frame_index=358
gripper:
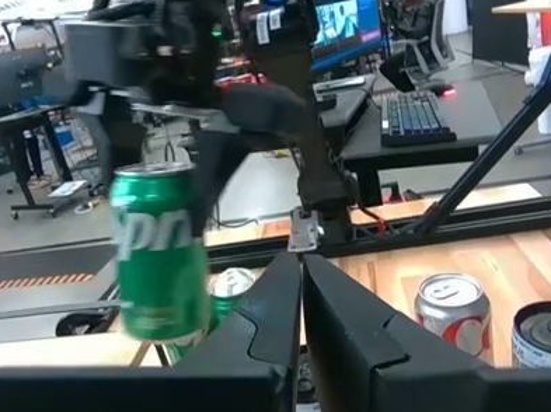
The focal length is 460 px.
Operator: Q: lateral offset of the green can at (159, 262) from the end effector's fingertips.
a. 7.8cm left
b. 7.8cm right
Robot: a
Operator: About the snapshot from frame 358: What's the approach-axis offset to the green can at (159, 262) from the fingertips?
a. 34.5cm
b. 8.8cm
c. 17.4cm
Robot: c
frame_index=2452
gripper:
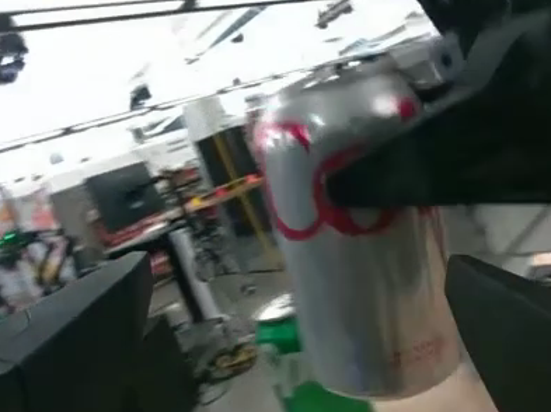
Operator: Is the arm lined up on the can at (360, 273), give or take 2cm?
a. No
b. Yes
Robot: a
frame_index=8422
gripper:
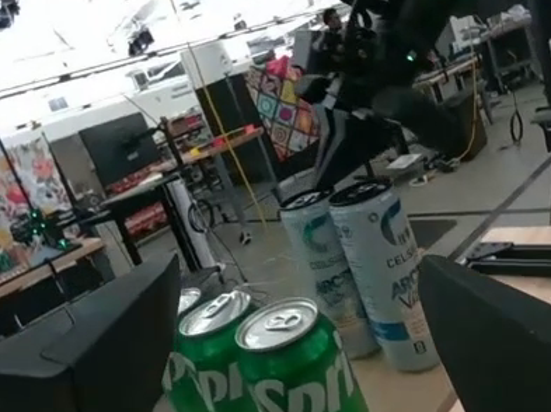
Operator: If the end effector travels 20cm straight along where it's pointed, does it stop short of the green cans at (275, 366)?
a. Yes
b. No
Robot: b
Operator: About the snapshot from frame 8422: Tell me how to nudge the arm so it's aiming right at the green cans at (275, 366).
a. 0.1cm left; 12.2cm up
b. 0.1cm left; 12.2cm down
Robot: b
